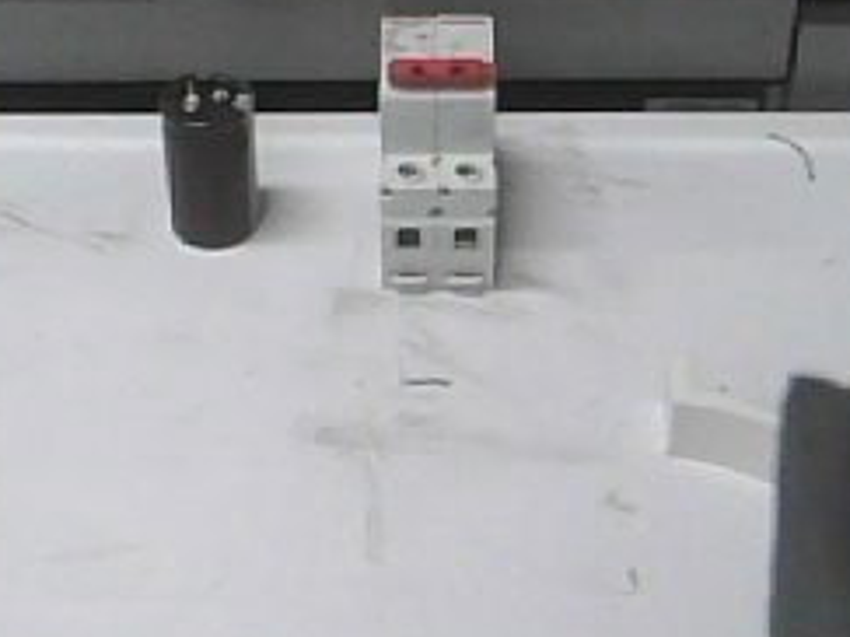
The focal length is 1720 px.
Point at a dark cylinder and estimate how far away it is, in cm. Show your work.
Pixel: (204, 110)
Edges: (206, 75), (212, 246)
Size in the image = sqrt((212 - 206)^2 + (246 - 75)^2) = 171 px
Real size: about 5.8 cm
Depth = focal length * real size / size in the image = 1720 * 5.8 / 171 = 58.3 cm
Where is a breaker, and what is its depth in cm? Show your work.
Pixel: (438, 64)
Edges: (438, 15), (438, 288)
Size in the image = 288 - 15 = 273 px
Real size: about 8.5 cm
Depth = focal length * real size / size in the image = 1720 * 8.5 / 273 = 53.6 cm
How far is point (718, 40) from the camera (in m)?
0.598
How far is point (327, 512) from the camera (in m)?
0.469
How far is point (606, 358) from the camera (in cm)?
51.2
